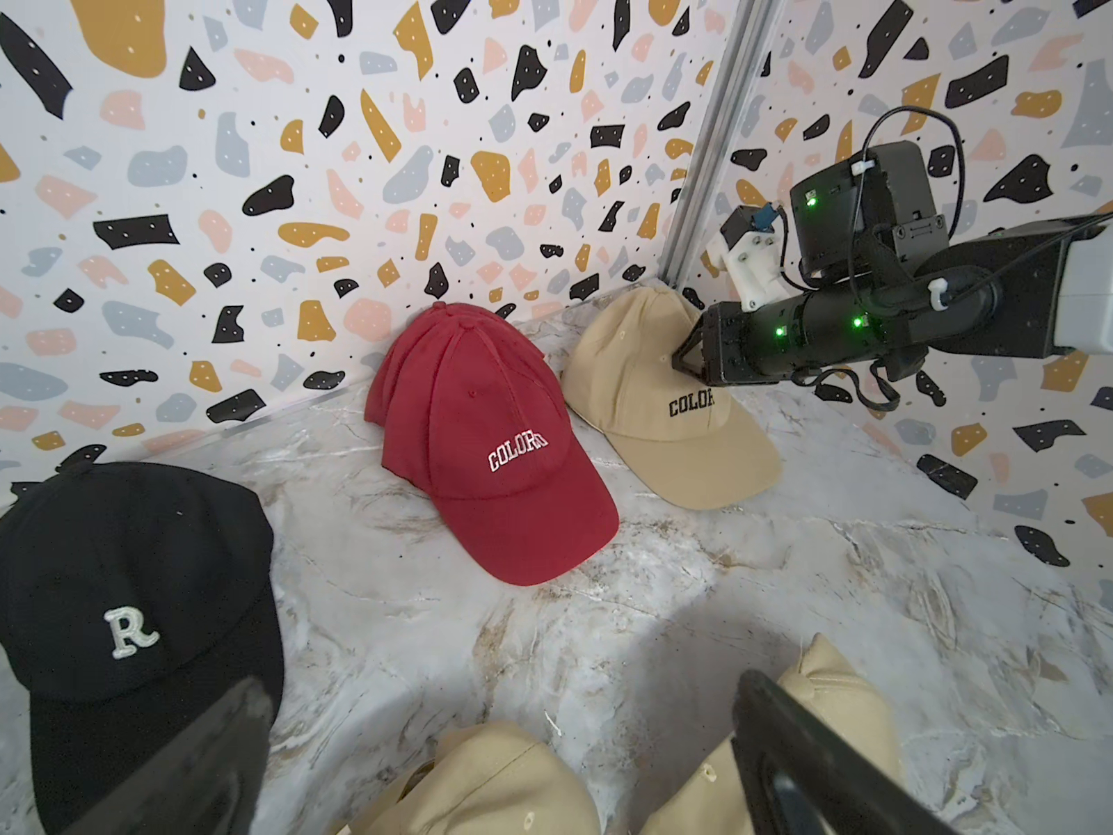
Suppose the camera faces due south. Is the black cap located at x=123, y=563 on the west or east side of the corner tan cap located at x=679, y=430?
East.

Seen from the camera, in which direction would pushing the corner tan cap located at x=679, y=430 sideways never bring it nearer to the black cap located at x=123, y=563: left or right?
Right.

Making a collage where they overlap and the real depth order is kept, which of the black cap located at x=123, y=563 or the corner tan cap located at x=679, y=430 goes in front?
The black cap.

